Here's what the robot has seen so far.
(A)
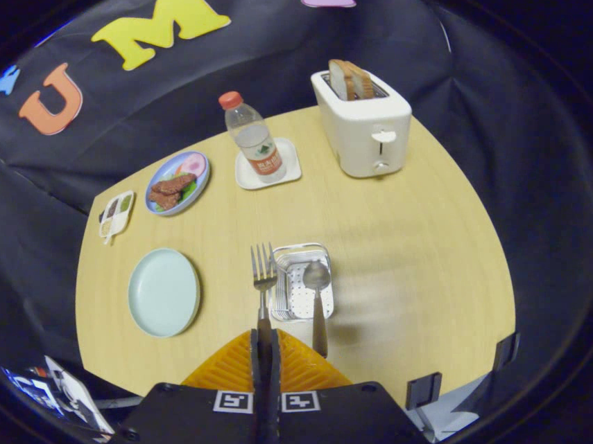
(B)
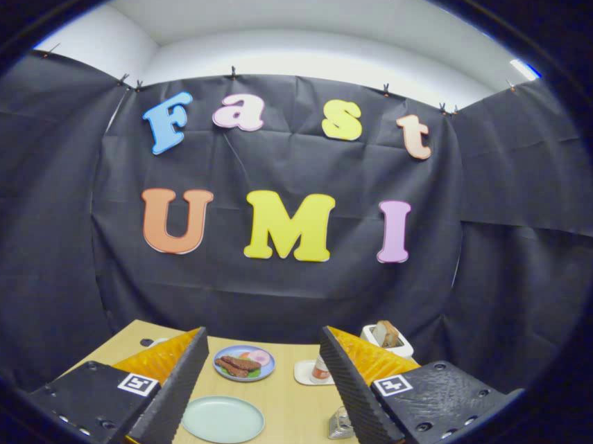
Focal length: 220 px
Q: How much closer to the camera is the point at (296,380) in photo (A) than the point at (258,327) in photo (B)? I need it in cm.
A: 79.4 centimetres
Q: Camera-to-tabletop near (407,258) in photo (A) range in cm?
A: 32.7 centimetres
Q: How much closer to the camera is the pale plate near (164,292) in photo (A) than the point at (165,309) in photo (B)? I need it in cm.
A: 43.5 centimetres
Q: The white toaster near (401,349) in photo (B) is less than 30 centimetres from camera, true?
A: no
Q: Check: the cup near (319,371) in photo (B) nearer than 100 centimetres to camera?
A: yes
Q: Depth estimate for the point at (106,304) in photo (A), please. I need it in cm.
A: 40.1 centimetres
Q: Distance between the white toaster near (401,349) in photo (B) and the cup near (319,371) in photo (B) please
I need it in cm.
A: 24.9 centimetres
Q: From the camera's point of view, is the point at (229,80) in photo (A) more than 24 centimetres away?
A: yes
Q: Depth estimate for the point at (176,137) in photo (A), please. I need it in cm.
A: 66.3 centimetres
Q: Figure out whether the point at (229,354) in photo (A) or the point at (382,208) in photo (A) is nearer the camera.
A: the point at (229,354) in photo (A)
